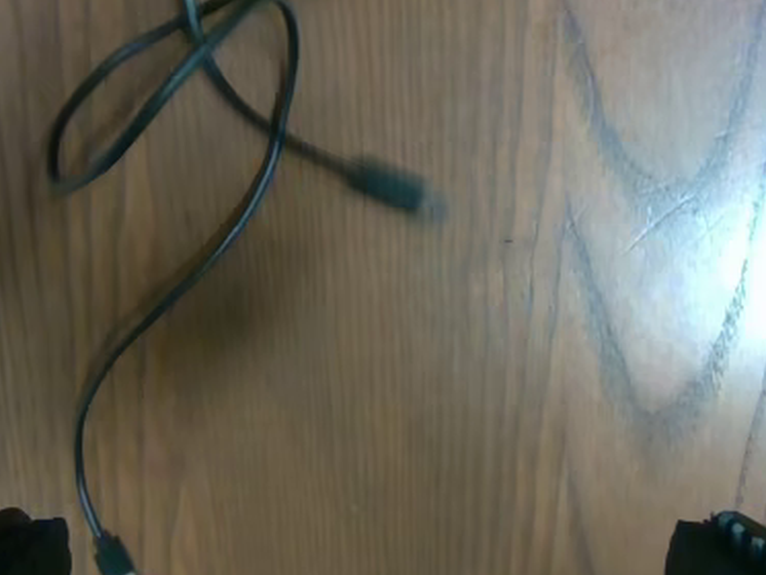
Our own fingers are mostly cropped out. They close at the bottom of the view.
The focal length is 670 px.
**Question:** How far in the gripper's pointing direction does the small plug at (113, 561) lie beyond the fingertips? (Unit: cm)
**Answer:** About 18.3 cm along the axis.

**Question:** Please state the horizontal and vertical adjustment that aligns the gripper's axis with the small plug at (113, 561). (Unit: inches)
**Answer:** The gripper should go 5.3 in to the left and 7.7 in down.

